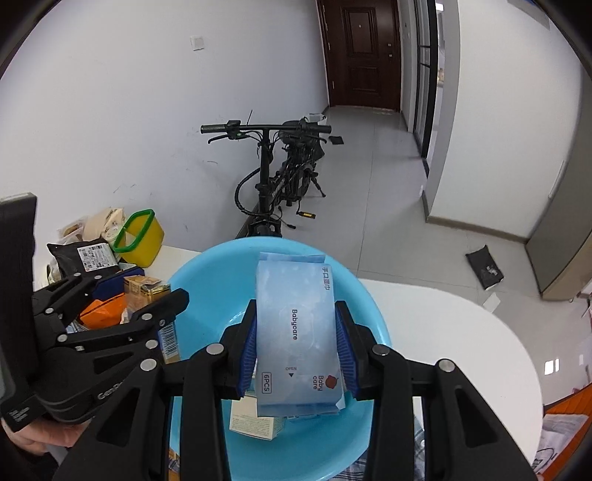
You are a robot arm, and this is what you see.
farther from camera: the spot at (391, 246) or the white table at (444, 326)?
the spot at (391, 246)
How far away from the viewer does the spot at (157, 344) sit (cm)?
9.8 centimeters
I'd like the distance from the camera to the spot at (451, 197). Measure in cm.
121.4 centimeters
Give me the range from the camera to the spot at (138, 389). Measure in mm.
49 millimeters
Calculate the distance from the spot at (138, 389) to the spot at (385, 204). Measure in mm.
1771 millimeters
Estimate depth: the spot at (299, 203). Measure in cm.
172.9 centimeters
